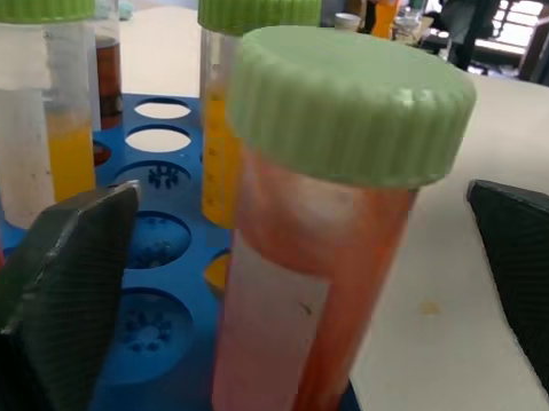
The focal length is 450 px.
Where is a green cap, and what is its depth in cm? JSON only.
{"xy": [342, 107], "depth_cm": 5.8}
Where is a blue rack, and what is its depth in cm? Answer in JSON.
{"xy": [153, 387], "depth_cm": 9.7}
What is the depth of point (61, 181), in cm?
13.7
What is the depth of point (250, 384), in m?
0.085
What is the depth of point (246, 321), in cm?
8.1
